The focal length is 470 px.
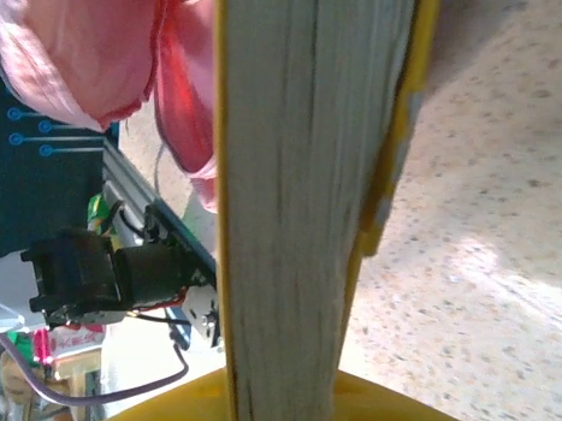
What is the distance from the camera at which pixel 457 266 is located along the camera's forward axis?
235 millimetres

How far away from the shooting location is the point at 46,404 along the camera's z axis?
1001 millimetres

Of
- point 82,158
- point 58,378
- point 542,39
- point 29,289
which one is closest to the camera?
point 542,39

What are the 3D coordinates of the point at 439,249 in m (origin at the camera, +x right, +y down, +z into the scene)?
(0.081, 0.020, 0.243)

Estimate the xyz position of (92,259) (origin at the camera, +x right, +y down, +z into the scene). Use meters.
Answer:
(-0.177, 0.046, 0.437)

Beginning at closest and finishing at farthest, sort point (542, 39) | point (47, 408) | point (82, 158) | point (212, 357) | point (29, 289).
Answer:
point (542, 39) < point (29, 289) < point (212, 357) < point (82, 158) < point (47, 408)

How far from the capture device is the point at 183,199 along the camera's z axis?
0.503 meters

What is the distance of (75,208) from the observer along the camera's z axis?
755 millimetres

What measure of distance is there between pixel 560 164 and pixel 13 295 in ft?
1.361

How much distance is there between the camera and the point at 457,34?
223 millimetres

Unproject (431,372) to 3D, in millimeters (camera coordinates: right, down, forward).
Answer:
(81, 87, 254)

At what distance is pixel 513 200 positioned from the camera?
209 millimetres

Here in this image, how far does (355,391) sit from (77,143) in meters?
0.724

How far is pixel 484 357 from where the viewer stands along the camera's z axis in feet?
0.747

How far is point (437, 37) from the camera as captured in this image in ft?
0.762

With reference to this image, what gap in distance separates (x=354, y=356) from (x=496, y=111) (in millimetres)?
173

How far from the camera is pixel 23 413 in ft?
3.238

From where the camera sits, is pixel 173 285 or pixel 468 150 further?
pixel 173 285

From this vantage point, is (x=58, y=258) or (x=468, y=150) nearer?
(x=468, y=150)

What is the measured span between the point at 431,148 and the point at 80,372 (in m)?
0.847

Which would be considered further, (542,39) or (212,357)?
(212,357)

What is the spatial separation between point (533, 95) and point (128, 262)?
0.388 metres
